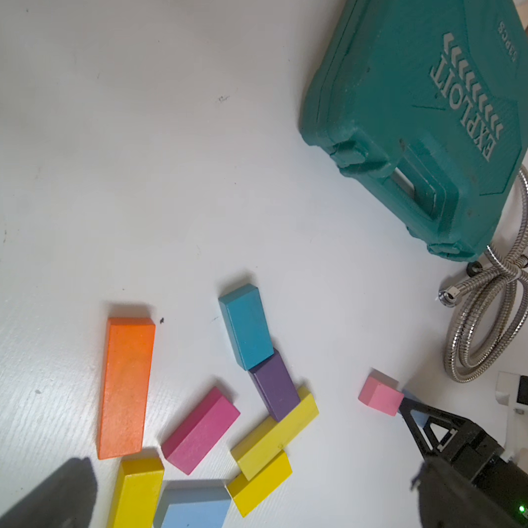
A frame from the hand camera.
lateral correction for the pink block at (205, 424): 4.0 cm to the left
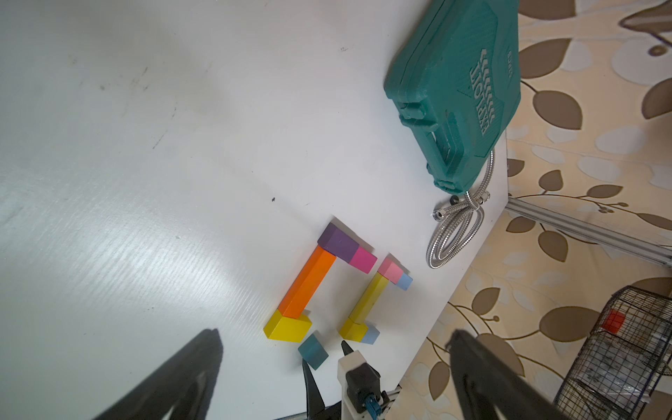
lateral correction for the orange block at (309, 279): 3.2 cm to the left
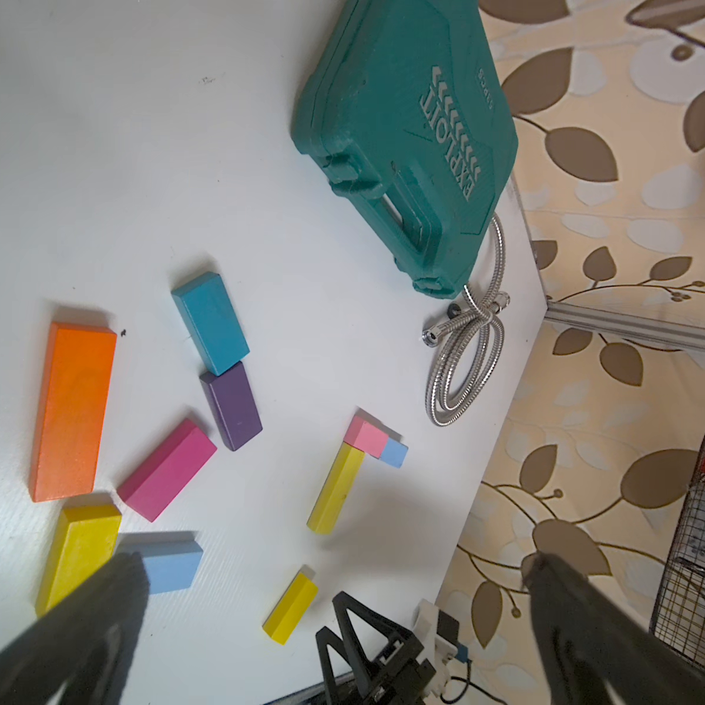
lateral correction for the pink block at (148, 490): 12.2 cm to the left
